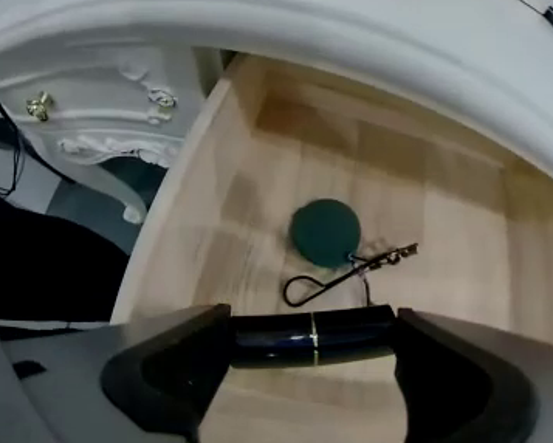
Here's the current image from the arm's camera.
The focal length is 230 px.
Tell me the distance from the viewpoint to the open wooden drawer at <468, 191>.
~19.0 centimeters.
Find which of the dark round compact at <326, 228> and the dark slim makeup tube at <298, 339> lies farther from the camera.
The dark round compact.
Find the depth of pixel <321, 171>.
~20.1 centimeters.
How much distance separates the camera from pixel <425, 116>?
~17.7 centimeters.
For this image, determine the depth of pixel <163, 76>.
~15.2 centimeters.
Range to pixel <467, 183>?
~19.2 centimeters.
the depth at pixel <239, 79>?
~14.2 centimeters.
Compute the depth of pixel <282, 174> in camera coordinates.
~20.2 centimeters.
